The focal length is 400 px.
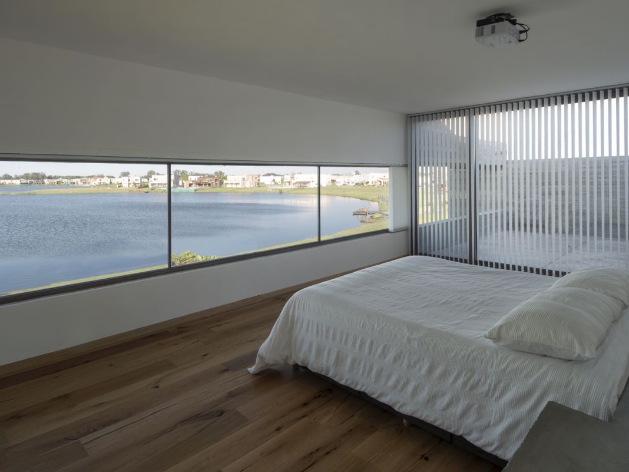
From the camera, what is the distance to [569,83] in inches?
176

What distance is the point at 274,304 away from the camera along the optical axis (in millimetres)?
4560

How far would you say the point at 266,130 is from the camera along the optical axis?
469cm

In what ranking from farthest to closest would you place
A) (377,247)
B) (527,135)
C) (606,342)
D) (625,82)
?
(377,247) > (527,135) > (625,82) > (606,342)

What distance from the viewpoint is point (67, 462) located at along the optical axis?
2.10m

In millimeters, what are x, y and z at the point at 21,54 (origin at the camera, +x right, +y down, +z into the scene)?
(-2203, -1364, 3082)

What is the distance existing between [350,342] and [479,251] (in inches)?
165

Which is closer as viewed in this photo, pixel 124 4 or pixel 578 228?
pixel 124 4

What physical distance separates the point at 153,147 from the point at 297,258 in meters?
2.25

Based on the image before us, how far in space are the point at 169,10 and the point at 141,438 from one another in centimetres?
254

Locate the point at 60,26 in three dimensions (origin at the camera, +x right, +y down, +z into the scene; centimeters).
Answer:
(-172, -142, 278)

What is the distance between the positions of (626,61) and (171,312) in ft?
16.1

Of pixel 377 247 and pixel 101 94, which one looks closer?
pixel 101 94

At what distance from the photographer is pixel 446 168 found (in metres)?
6.33

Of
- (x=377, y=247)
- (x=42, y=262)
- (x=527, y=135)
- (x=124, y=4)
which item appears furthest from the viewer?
(x=377, y=247)

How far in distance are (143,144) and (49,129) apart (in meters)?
0.73

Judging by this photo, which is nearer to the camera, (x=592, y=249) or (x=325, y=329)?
(x=325, y=329)

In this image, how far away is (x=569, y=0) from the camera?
7.91 ft

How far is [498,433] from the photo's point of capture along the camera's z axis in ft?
6.15

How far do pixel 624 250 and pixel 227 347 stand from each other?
464cm

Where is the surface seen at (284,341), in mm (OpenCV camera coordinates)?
(-219, 762, 2927)

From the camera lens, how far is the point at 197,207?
4518 mm

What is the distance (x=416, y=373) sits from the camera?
86.8 inches
